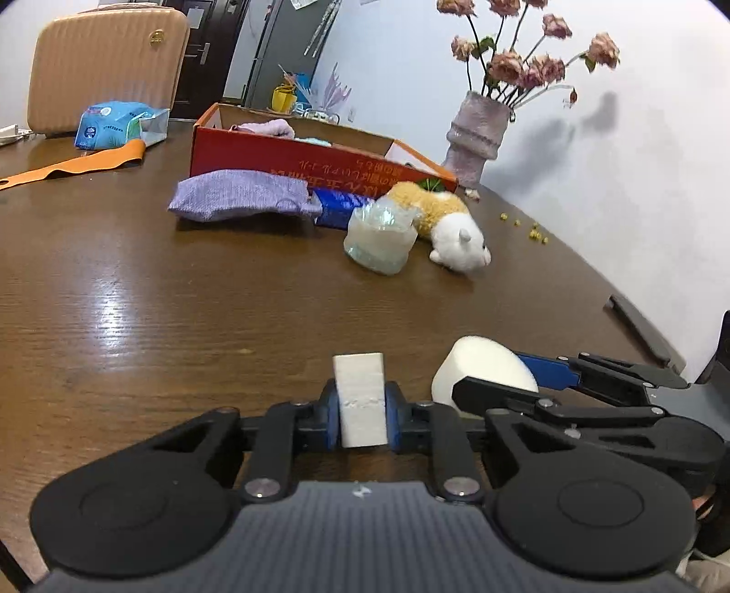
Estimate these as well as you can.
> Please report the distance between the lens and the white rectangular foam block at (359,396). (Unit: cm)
About 13.6 cm.
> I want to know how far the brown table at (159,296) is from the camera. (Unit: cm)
About 18.6 cm.
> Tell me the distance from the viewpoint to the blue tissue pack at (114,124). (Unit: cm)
About 33.3 cm.
